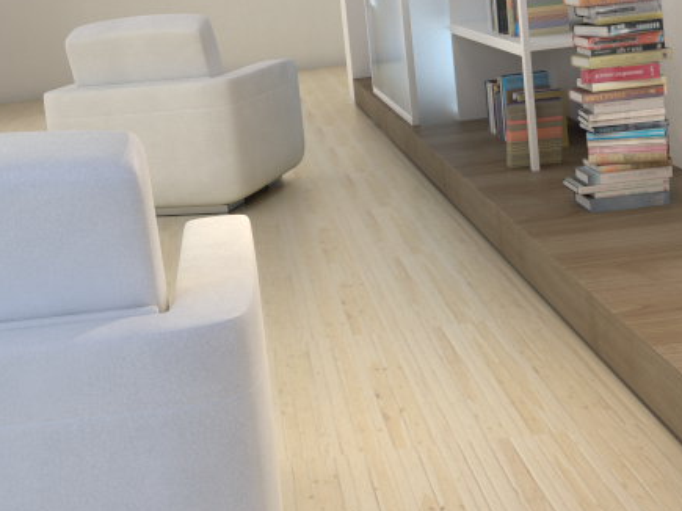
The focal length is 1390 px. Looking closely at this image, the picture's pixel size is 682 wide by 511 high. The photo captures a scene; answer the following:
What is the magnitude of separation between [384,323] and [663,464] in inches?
50.5

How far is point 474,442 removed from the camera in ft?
9.90

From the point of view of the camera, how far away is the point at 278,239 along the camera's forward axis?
5.25 metres

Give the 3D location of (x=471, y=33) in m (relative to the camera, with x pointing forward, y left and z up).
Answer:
(6.10, -0.57, 0.97)

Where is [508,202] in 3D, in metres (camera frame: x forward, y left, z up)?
(4.67, -0.55, 0.18)

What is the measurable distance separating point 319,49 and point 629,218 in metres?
8.21

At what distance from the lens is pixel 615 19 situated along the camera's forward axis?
4.27 m

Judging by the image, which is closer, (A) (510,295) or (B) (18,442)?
(B) (18,442)

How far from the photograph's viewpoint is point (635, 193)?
14.4ft

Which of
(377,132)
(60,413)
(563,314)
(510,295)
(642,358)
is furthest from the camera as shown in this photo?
(377,132)

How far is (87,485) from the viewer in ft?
6.48

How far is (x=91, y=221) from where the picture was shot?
6.51 feet

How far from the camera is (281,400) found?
340 centimetres

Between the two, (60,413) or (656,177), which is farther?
(656,177)

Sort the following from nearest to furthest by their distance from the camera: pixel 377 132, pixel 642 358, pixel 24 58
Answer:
pixel 642 358 → pixel 377 132 → pixel 24 58

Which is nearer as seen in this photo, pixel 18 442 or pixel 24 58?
pixel 18 442

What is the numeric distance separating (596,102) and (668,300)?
1.12 metres

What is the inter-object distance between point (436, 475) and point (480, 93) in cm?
407

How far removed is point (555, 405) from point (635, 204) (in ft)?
4.46

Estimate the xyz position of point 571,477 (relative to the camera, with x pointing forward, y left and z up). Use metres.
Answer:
(2.80, -0.44, -0.43)

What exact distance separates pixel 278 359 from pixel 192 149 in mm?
2154

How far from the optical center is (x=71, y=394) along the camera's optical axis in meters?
1.94

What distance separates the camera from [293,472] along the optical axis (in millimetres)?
2937
